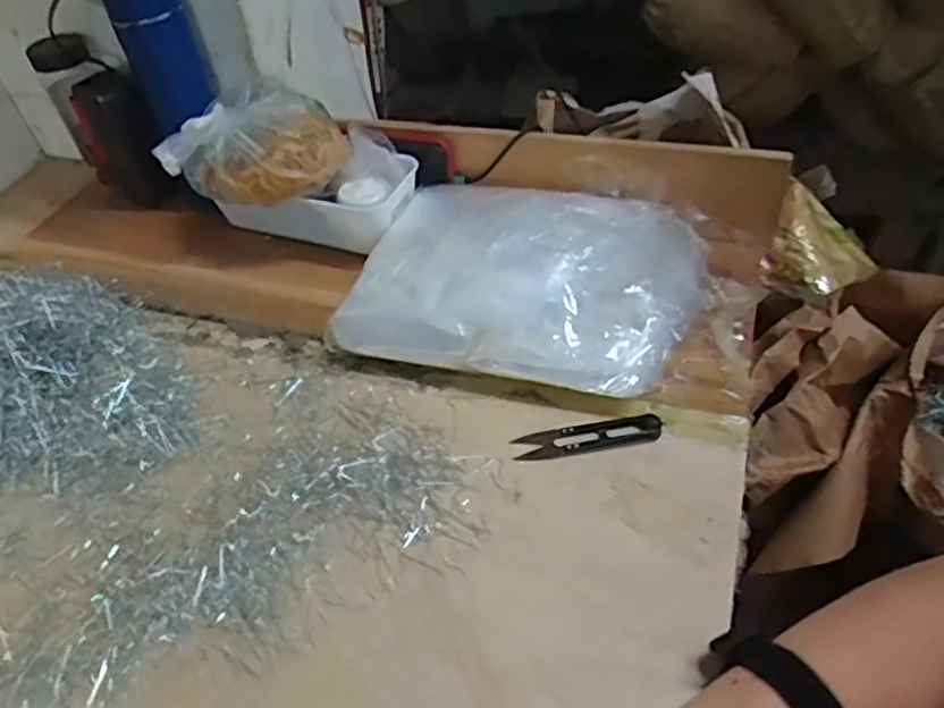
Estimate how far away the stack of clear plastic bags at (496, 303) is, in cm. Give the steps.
Endpoints: (368, 255), (701, 310)
Physical span ≈ 28.1 cm
Span in the image = √((701 - 368)² + (310 - 255)²) = 338 px
Focal length ≈ 710 px
Distance from the camera = focal length · physical span / span in the image = 710 · 28.1 / 338 = 59.0 cm
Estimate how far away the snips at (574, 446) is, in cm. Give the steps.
Endpoints: (512, 444), (660, 419)
Physical span ≈ 10.7 cm
Span in the image = √((660 - 512)² + (444 - 419)²) = 150 px
Distance from the camera = focal length · physical span / span in the image = 710 · 10.7 / 150 = 50.6 cm
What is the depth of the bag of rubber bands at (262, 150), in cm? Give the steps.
Endpoints: (196, 192), (325, 108)
Physical span ≈ 14.0 cm
Span in the image = √((325 - 196)² + (192 - 108)²) = 154 px
Distance from the camera = focal length · physical span / span in the image = 710 · 14.0 / 154 = 64.5 cm
